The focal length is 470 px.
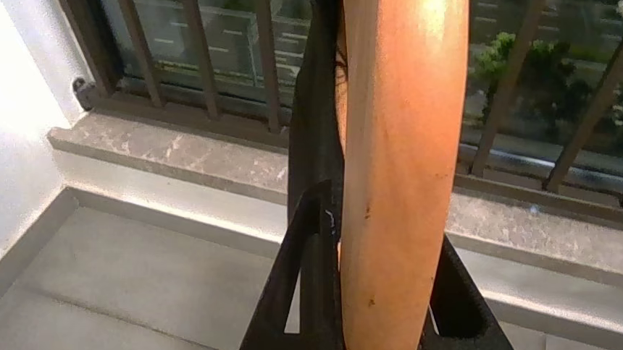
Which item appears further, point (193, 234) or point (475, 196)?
point (193, 234)

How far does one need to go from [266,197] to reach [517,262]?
1.582ft

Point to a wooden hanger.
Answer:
(401, 165)

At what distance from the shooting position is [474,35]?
0.717 metres

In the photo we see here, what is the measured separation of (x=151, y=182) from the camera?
42.65 inches

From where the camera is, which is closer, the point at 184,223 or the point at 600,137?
the point at 600,137

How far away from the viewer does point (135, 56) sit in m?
1.028

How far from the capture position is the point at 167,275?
3.652 ft

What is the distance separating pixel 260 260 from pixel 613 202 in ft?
2.410

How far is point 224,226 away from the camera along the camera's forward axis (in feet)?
3.610

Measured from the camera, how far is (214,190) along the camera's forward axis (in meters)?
1.028

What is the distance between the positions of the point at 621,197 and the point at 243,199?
71.2cm

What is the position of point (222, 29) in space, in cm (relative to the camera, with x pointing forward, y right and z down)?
(84.9, -15.5, -25.2)

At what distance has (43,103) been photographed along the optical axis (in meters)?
1.057

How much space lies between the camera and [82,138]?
1.034 meters

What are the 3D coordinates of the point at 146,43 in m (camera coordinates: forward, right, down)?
(0.913, -0.309, -0.245)

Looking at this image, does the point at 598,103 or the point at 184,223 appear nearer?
the point at 598,103

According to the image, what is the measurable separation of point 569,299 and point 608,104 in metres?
0.409
